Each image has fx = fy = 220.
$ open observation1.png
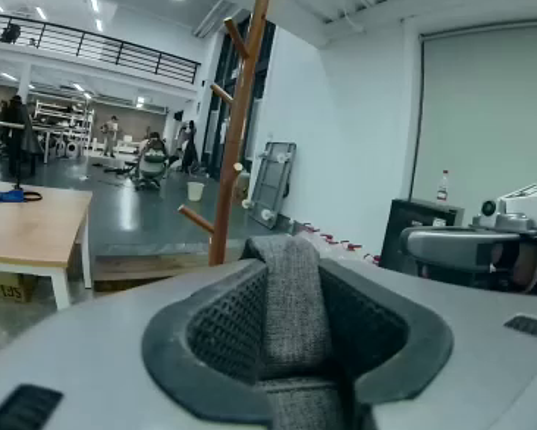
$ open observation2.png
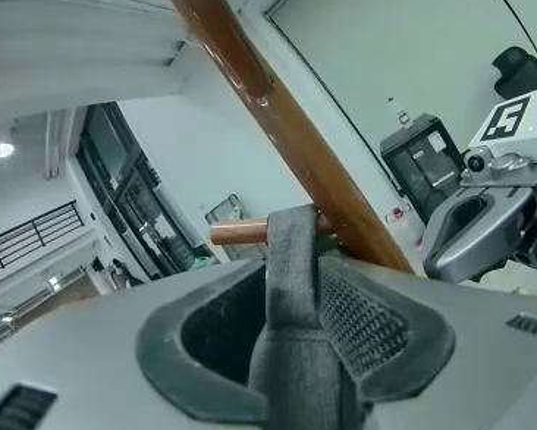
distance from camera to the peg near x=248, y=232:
0.16 metres
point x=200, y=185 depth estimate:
2.63 metres
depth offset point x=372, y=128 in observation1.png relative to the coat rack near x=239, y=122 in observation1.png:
1.39 metres
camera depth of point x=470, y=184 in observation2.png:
0.17 metres
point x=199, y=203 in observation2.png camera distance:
2.78 metres
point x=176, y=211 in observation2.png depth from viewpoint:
3.54 metres
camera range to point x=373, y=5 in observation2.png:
1.14 metres
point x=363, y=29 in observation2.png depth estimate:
1.28 metres
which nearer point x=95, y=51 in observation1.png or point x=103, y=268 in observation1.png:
Point x=103, y=268 in observation1.png
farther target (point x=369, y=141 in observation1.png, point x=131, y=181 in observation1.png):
Point x=131, y=181 in observation1.png
